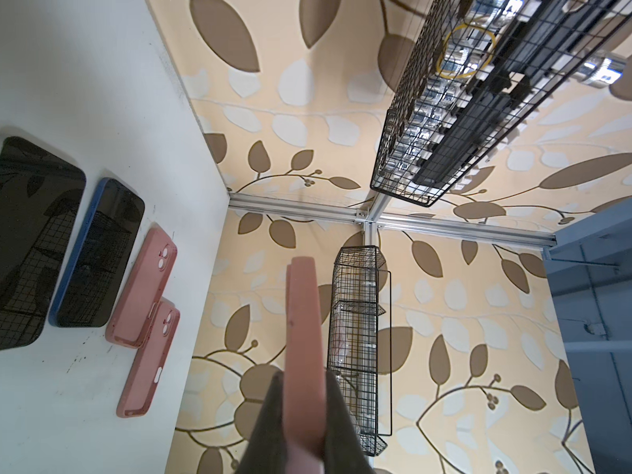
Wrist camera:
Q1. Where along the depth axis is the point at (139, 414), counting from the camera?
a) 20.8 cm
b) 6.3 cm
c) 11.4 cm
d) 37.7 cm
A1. d) 37.7 cm

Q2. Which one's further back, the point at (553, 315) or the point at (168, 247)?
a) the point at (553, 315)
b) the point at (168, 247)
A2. a) the point at (553, 315)

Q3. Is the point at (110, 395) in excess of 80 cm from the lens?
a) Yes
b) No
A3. b) No

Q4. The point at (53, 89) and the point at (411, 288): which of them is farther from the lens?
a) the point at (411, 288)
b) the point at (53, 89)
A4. a) the point at (411, 288)

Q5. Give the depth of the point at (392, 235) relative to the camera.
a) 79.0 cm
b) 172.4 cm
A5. a) 79.0 cm

